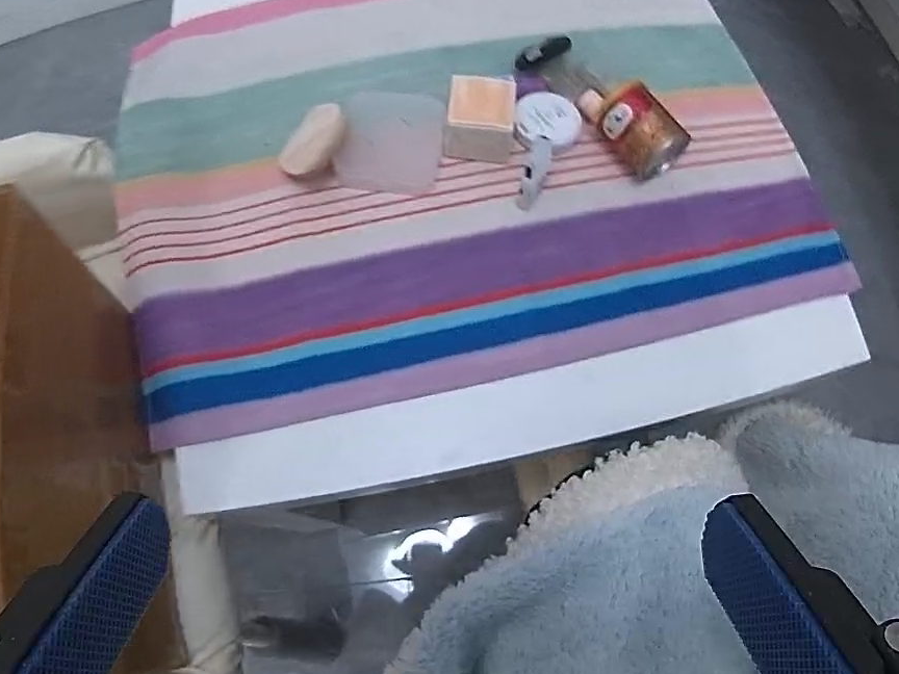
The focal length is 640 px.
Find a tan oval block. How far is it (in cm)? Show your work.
Position in the image: (314, 143)
Endpoints: (293, 179), (340, 108)
Apparent span = sqrt((340 - 293)**2 + (179 - 108)**2) = 85 px
Physical span ~ 6.5 cm
Distance = focal length * physical span / apparent span = 640 * 6.5 / 85 = 48.9 cm
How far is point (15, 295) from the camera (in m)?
0.28
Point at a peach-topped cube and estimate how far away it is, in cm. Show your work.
Position in the image: (481, 117)
Endpoints: (446, 115), (514, 122)
Apparent span = sqrt((514 - 446)**2 + (122 - 115)**2) = 68 px
Physical span ~ 5.1 cm
Distance = focal length * physical span / apparent span = 640 * 5.1 / 68 = 48.0 cm
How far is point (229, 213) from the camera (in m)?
0.49
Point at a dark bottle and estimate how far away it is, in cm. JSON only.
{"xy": [548, 52], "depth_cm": 50.8}
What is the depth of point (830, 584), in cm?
7.5
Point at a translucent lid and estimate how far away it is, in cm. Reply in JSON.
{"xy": [392, 140], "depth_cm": 48.5}
